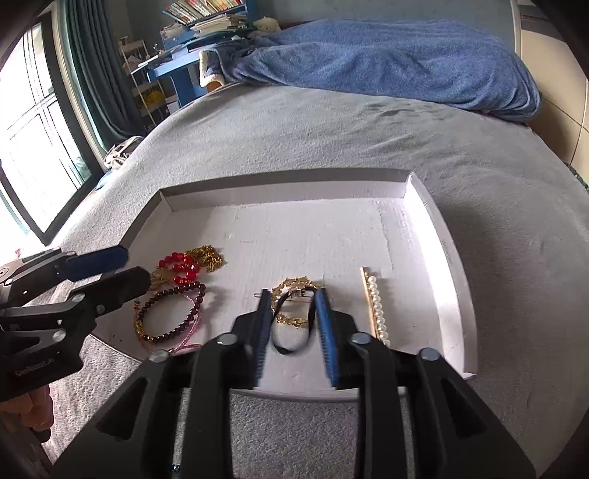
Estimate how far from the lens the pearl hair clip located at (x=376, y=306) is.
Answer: 14.7 cm
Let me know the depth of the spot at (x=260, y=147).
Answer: 35.1 cm
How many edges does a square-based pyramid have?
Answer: Eight edges
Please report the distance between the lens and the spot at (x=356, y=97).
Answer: 55.3 cm
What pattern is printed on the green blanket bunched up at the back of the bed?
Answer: The bunched blanket at the back is blue, not green, and it looks plain.
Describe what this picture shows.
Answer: Black gripper fingers are held over a shallow tray of jewellery and hair accessories resting on a grey bed-like surface, with a bunched blue cloth and a desk behind it.
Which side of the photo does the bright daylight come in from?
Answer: The daylight comes in from the left side.
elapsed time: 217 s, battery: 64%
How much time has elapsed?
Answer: 217 seconds
